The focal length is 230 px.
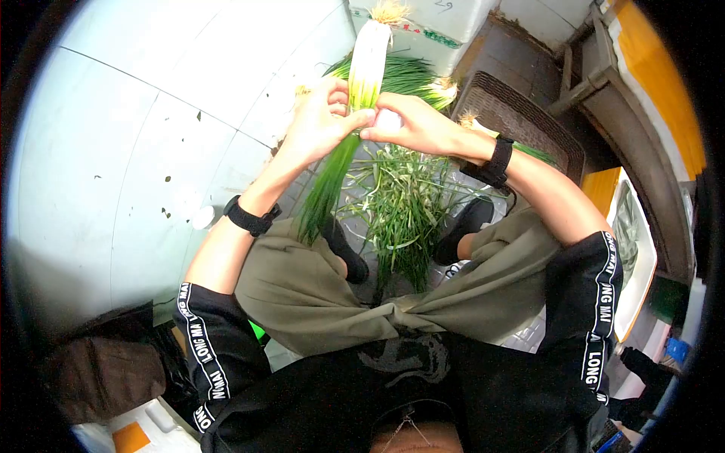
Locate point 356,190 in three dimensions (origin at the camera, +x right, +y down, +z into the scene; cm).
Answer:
(-1.2, -12.3, 80.1)

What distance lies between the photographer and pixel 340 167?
1.114 feet

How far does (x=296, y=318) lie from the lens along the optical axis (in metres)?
0.356

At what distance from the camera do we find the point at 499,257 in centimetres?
30.6

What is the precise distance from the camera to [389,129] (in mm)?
283

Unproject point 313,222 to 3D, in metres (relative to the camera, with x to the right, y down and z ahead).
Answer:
(-0.083, -0.007, 0.408)

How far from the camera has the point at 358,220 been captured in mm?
813

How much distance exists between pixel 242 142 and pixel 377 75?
1.739 ft

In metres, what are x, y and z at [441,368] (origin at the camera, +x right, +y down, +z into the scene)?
(0.136, 0.236, 0.313)

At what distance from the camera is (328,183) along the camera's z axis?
355mm

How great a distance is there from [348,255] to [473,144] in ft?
2.048

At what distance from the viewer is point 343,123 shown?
0.844ft

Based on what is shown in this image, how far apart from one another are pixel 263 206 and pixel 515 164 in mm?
297

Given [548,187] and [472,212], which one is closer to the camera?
[548,187]

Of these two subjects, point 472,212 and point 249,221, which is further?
point 472,212

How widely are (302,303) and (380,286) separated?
1.514ft

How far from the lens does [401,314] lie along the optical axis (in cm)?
41.7

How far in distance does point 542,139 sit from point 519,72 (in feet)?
1.066

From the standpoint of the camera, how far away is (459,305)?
358mm

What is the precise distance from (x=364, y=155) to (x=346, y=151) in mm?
493
